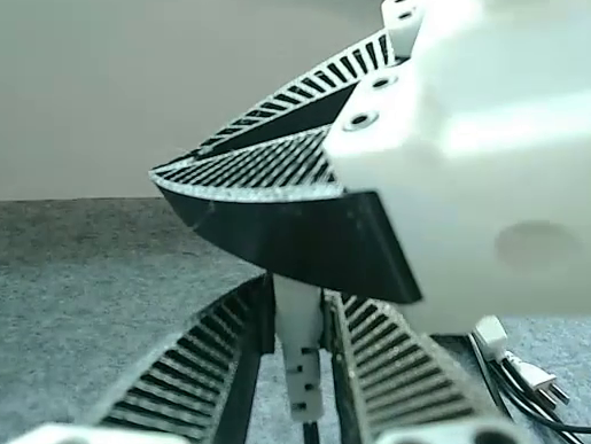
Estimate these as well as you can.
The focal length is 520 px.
> Who's farther from the camera here, the spot at pixel [165, 349] or the spot at pixel [282, 415]?
The spot at pixel [282, 415].
> Give the depth of the spot at pixel [370, 365] relative to the camera. (in millimeters) Roughly is fine.
96 mm.
> Is the spot at pixel [90, 425] more distant from the camera than 130 mm? (Y/N)
N.
> Who is nearer to the camera, the spot at pixel [583, 351] or the spot at pixel [354, 38]?
The spot at pixel [583, 351].
> Give an estimate of the distance between the spot at pixel [282, 415] and the spot at pixel [165, 349]. (in millimeters) Roughly is fine.
214 mm.
> What's the camera's distance to the spot at pixel [192, 176] (millimeters)? Roughly is fine.
113 mm.
